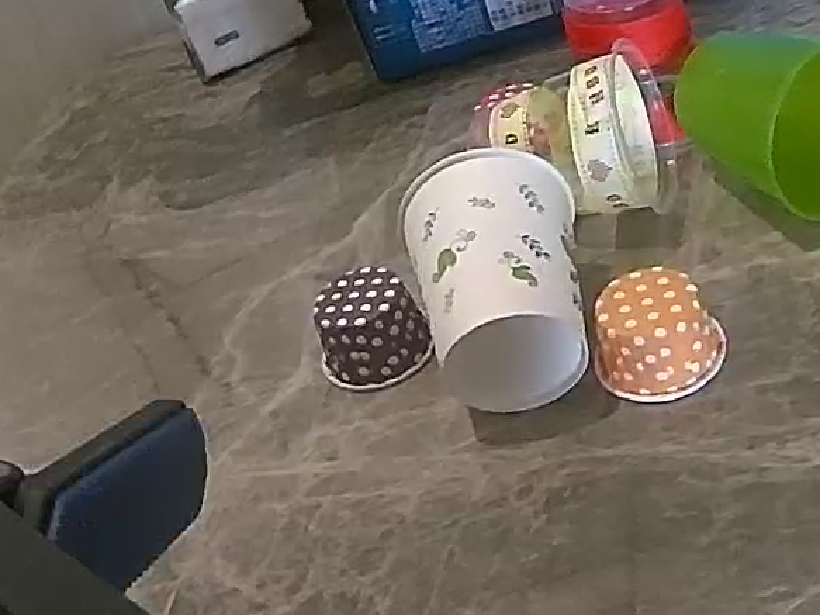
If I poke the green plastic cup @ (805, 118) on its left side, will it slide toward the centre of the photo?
No
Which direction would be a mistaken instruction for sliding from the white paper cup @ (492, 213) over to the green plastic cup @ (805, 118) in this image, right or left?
Left
